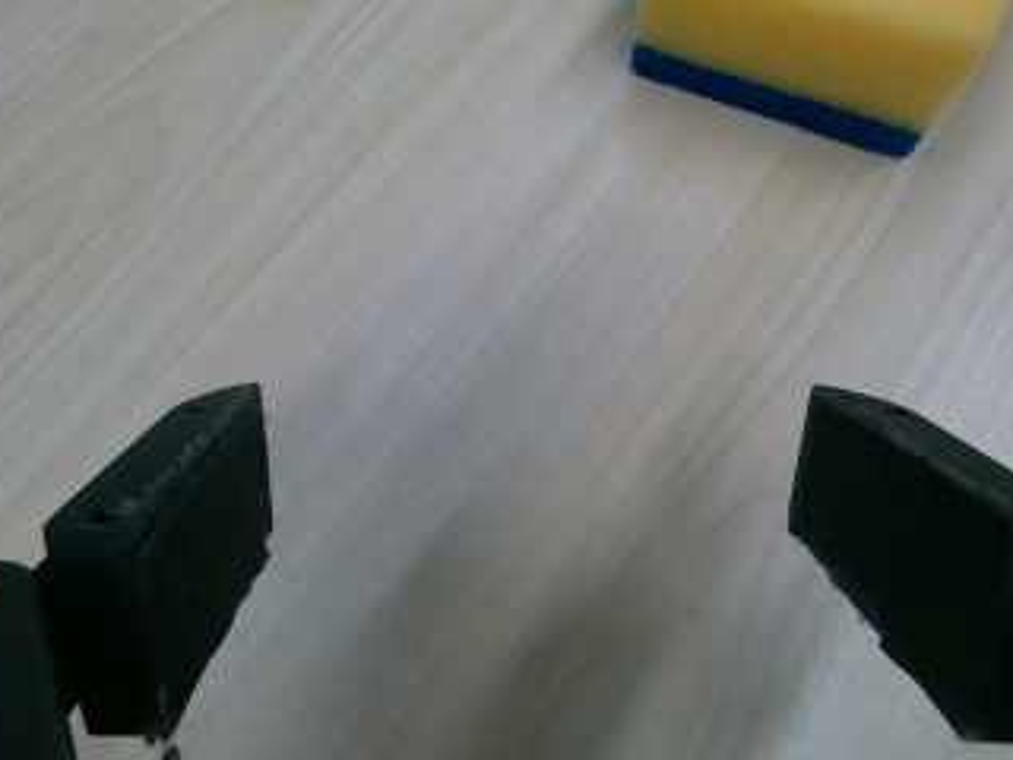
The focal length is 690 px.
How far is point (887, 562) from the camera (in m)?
0.080
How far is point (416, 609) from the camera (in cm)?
13.4
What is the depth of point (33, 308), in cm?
16.7
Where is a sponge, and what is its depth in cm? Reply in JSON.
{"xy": [846, 68], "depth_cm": 14.1}
